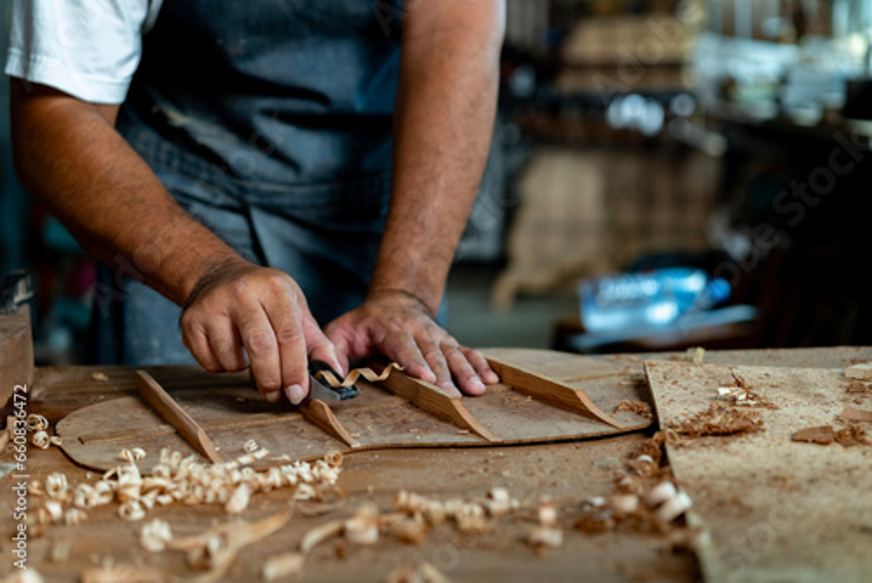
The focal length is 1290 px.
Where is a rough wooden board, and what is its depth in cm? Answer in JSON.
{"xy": [356, 418], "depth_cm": 105.7}
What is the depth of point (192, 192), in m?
1.403
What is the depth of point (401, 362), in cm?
114.1
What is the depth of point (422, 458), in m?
0.989
